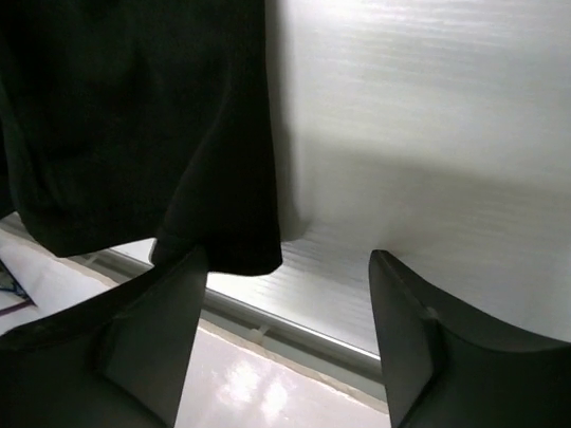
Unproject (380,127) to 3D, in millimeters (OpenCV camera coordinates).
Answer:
(27, -25, 117)

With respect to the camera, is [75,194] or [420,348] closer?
[420,348]

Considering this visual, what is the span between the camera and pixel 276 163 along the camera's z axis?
148mm

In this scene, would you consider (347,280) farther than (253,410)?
No

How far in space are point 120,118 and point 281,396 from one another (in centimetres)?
19.2

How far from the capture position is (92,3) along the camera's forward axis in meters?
0.139

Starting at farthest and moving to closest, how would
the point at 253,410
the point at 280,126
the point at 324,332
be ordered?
1. the point at 253,410
2. the point at 324,332
3. the point at 280,126

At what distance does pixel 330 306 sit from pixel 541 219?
100 millimetres

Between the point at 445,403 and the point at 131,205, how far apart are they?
14.9cm

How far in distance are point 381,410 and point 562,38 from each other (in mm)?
187

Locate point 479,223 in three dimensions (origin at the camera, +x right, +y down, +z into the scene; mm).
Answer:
(57, 3, 119)

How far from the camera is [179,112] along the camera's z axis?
0.152 meters

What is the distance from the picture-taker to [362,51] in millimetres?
106

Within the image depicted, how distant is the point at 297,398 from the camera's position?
252 mm

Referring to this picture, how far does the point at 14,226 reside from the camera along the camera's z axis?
1.134 feet

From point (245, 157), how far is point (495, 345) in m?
0.098

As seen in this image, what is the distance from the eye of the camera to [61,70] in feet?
0.538

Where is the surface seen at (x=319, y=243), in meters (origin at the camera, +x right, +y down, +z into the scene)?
(0.014, 0.012, 0.162)

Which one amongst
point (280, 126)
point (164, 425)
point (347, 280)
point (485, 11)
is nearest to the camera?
point (485, 11)

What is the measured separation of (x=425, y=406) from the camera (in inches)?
3.33

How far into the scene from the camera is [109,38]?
0.479ft

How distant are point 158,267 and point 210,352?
177 mm

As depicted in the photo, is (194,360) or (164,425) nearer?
(164,425)
